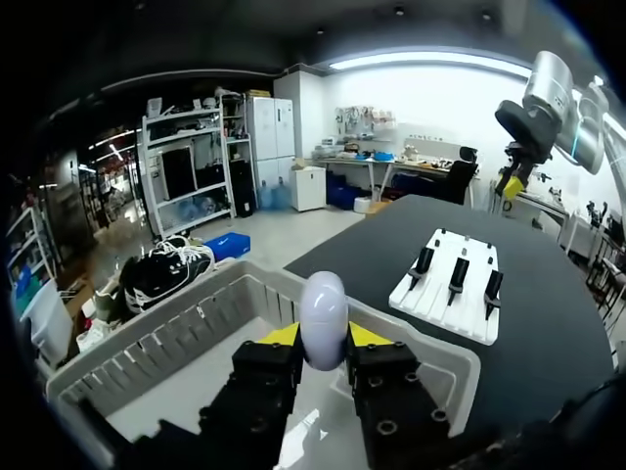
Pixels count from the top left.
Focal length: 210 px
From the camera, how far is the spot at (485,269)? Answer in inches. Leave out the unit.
11.5
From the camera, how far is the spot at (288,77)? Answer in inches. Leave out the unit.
113.5
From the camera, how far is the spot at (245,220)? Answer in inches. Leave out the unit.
110.5
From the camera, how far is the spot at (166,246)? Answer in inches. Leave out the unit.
17.9
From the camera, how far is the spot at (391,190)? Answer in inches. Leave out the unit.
108.6
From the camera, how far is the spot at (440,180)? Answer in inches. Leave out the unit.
74.0
